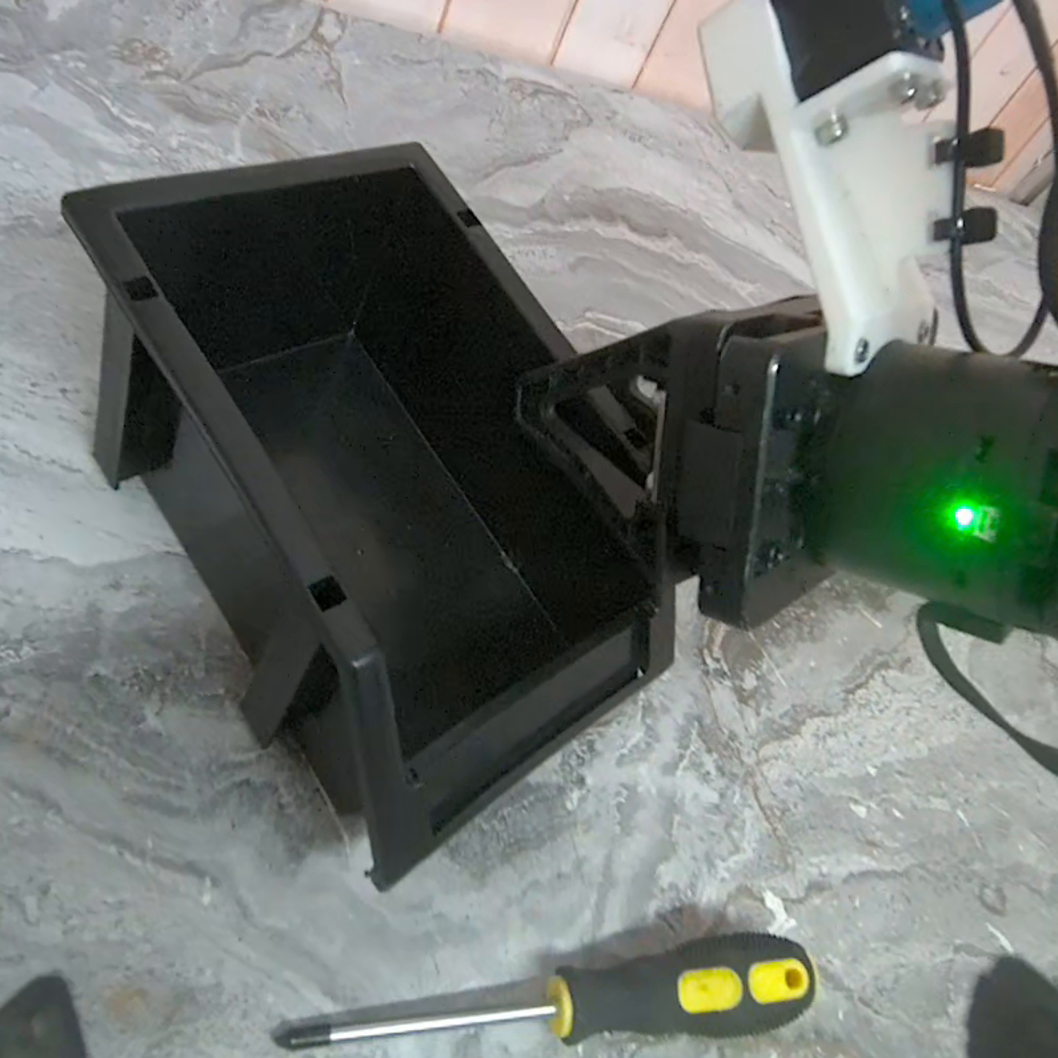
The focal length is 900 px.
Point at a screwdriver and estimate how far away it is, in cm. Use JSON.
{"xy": [732, 985], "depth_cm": 25.2}
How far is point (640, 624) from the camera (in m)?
0.273
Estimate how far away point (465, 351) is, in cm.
31.1
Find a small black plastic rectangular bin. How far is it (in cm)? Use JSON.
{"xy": [324, 324], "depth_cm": 33.0}
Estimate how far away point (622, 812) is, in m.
0.294
